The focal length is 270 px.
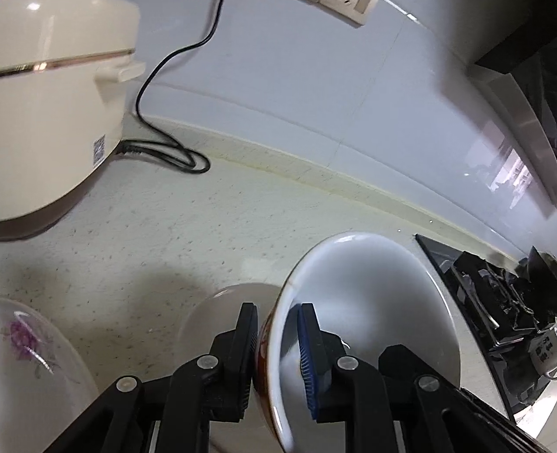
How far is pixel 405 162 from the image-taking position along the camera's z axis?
0.496m

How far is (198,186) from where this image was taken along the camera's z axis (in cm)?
34.3

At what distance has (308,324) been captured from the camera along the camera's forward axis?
96mm

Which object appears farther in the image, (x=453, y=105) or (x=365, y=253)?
(x=453, y=105)

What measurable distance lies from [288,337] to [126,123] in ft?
1.338

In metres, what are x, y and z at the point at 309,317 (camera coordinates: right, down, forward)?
(0.012, 0.035, 0.100)

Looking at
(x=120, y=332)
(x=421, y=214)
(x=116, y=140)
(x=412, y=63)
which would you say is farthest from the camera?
(x=421, y=214)

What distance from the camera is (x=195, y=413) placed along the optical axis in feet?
0.171

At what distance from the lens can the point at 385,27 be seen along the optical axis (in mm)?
327

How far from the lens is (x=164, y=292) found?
0.201 meters

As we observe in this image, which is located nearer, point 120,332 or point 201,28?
point 120,332

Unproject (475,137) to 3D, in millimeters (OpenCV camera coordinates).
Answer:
(448, -209, 469)

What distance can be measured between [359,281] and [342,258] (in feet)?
0.059

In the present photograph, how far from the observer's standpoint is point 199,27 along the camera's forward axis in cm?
30.4

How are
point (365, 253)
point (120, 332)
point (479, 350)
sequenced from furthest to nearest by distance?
point (479, 350) → point (120, 332) → point (365, 253)

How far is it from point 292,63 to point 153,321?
389mm

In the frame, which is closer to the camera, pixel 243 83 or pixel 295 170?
pixel 243 83

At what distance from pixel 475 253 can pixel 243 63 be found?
0.827 metres

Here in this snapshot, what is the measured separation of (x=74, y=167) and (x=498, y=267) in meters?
0.758

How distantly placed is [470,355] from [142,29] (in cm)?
68.6

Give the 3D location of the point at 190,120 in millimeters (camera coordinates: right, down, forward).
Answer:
(-141, -173, 393)

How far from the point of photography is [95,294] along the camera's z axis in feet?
0.555

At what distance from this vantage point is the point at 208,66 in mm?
346
